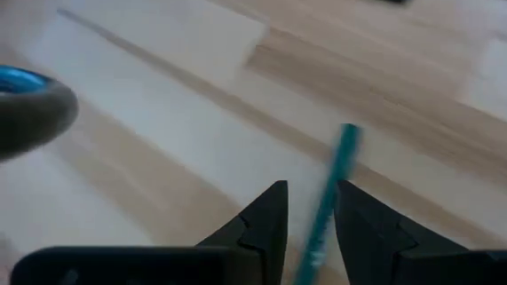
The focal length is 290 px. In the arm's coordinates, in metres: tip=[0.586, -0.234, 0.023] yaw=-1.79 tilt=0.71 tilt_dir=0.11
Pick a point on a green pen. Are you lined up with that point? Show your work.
Green pen: pixel (342, 154)
Where the gripper would land if lowered straight down: (319, 198)
Offset right in the image: about 0.011 m
Offset up in the image: about 0.018 m
Image right, in the arm's axes = (cos(yaw), sin(yaw)) = (cos(-1.79), sin(-1.79)) = (-0.217, -0.976)
Image up, in the arm's axes = (-sin(yaw), cos(yaw)) = (0.976, -0.217)
Move = offset right * image right + offset up * image up = 0.011 * (-0.217, -0.976) + 0.018 * (0.976, -0.217) = (0.015, -0.015) m
New position = tip + move = (0.586, -0.234) + (0.015, -0.015) = (0.601, -0.249) m
Distance to move = sqrt(0.015^2 + (-0.015)^2) = 0.021 m
Lined up (within 0.02 m)? 0.021 >= 0.02, so no
